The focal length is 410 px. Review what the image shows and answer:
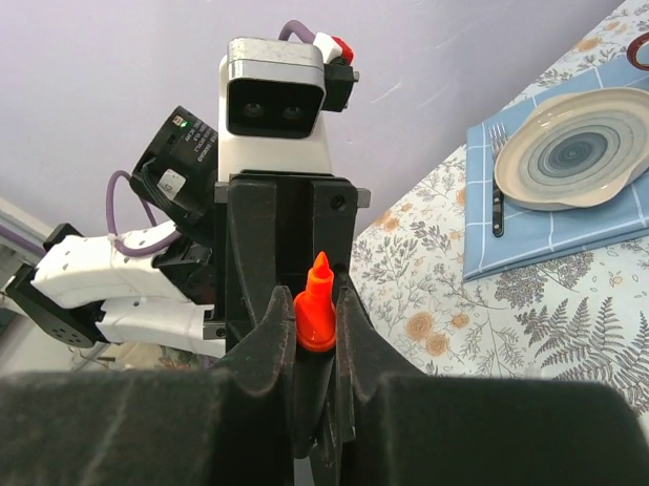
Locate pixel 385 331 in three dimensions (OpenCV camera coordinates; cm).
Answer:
(8.2, 11.8, 55.0)

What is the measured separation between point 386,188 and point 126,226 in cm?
45.7

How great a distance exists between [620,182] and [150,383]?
19.74 inches

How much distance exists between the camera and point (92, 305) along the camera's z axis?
46.0cm

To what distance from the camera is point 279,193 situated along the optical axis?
0.198 metres

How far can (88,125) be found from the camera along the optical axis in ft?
1.983

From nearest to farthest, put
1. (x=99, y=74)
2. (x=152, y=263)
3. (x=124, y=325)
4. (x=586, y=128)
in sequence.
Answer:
(x=152, y=263)
(x=124, y=325)
(x=586, y=128)
(x=99, y=74)

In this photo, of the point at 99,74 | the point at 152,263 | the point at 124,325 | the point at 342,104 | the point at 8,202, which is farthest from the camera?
the point at 8,202

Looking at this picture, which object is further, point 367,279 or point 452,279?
point 367,279

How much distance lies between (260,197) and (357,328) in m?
0.099

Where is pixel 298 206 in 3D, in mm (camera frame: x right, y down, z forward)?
(-12, -18, 201)

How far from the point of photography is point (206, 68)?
23.60 inches

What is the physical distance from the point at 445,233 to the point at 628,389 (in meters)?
0.301

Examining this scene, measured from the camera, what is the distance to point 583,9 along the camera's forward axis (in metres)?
0.667

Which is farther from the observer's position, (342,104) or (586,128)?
(586,128)

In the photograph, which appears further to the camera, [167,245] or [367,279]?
[367,279]

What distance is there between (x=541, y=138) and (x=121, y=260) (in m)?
0.534

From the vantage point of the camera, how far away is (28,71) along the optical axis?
559mm

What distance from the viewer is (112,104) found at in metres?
0.597

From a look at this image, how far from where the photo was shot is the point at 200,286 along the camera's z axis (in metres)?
0.338

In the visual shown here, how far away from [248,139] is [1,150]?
0.593m

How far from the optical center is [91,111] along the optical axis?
23.50 inches

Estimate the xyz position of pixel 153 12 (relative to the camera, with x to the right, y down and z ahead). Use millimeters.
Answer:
(-230, -312, 554)
